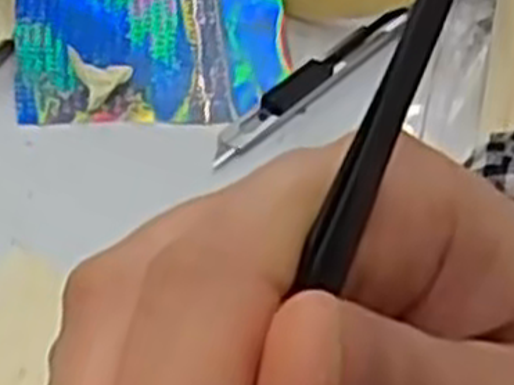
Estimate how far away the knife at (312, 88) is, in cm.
41.0
